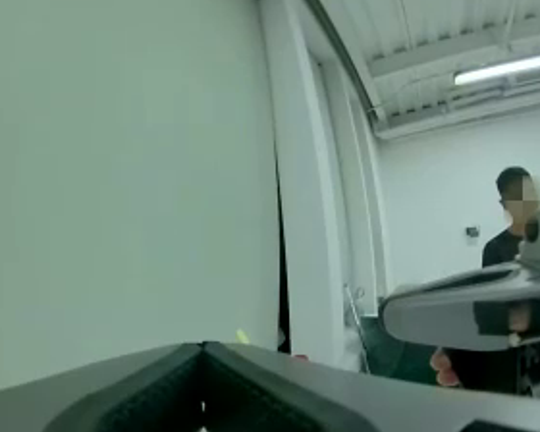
1. Does the gap between the lens and pixel [222, 259] exceed 50 cm? (yes/no)
Yes
2. what's the gap in depth from pixel [110, 54] to pixel [429, 159]
I need it in cm.
322 cm
3. between pixel [218, 282] and pixel [101, 43] which is further from camera
Pixel [218, 282]
4. Given pixel [340, 122] and pixel [216, 270], return the one farther from the camera.
Pixel [340, 122]
